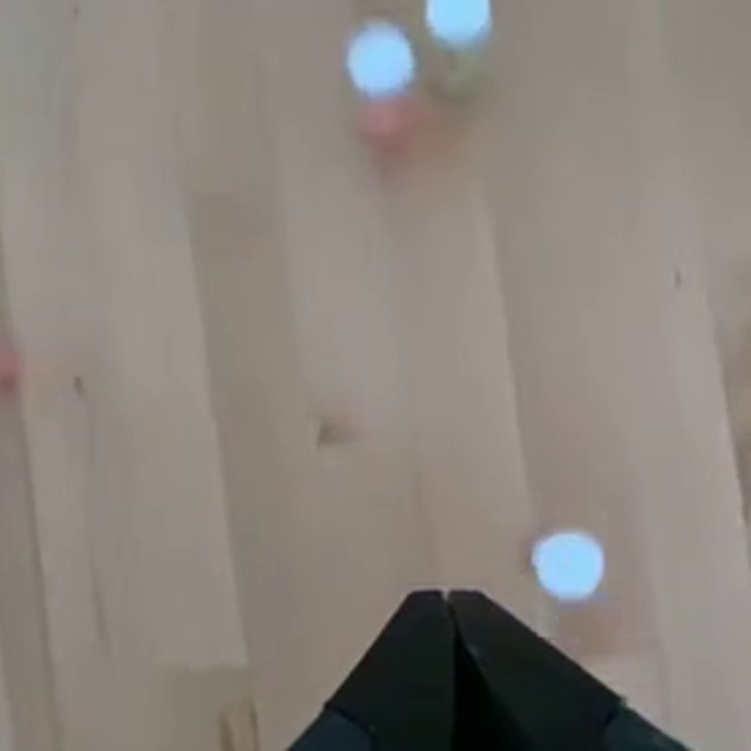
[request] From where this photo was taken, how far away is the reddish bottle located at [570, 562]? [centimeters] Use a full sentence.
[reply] The distance from the camera to the reddish bottle located at [570, 562] is 34.1 cm.
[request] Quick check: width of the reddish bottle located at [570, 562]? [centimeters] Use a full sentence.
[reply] The span of the reddish bottle located at [570, 562] from edge to edge is 2.8 cm.
